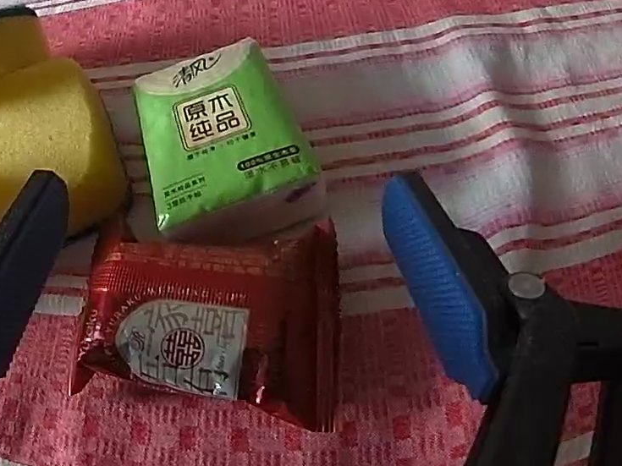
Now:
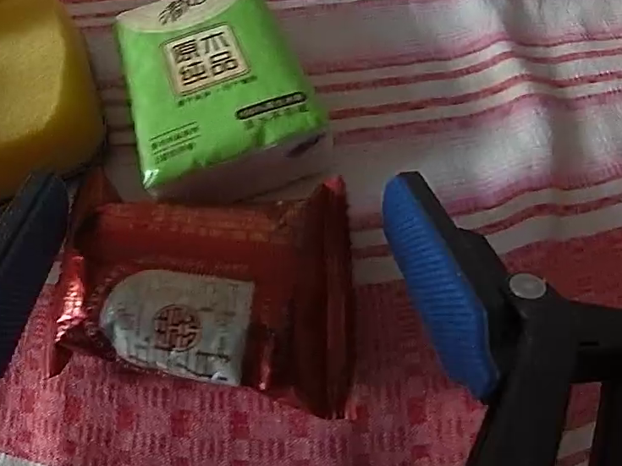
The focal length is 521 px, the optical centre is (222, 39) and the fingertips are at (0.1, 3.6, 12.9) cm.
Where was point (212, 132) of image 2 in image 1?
[217, 181]
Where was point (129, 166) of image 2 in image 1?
[147, 213]
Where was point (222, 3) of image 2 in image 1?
[227, 68]
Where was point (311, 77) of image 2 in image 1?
[308, 131]
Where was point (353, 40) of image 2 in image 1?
[349, 96]
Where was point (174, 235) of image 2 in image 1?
[182, 269]
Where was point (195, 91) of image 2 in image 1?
[203, 146]
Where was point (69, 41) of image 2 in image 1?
[91, 103]
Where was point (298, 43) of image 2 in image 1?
[297, 101]
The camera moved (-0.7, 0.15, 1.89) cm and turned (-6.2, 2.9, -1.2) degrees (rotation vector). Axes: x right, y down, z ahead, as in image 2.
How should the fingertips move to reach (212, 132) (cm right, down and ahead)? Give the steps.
Match in image 1: (217, 181)
Lens distortion: small
With the camera's turn undone = (217, 181) rotated by (6.2, -2.9, 1.2) degrees = (189, 122)
Parallax in x = 189 − 212 = -23 px
Pixels from centre = 189 − 222 = -33 px
Depth = (focal length × move right − pixels from centre × move ahead) ÷ parallax = (521 × (-0.7) − (-33) × 1.89) ÷ (-23) = (-364.7 − (-62.37)) ÷ (-23) = -302.33 ÷ (-23) = 13.1 cm
Right of the camera = (x − centre x) × depth ÷ focal length = (212 − 222) × 13.1 ÷ 521 = -0.3 cm
Down from the camera = (y − centre y) × depth ÷ focal length = (132 − 39) × 13.1 ÷ 521 = 2.3 cm
From the fingertips = (right, down, depth) − fingertips = (-0.3, 2.3, 13.1) − (0.1, 3.6, 12.9) = (-0.4, -1.3, 0.2) cm
Is that point where the fingertips would close? maybe
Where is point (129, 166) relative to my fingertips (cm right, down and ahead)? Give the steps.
Match in image 1: (147, 213)
Lens distortion: too large to triangulate
Depth ≈ 15.4 cm
Right of the camera ≈ -2.8 cm
Down from the camera ≈ 3.9 cm
From the fingertips = (right, down, depth) − fingertips = (-2.8, 3.9, 15.4) − (0.1, 3.6, 12.9) = (-2.9, 0.3, 2.5) cm
Is that point where the fingertips would close? no
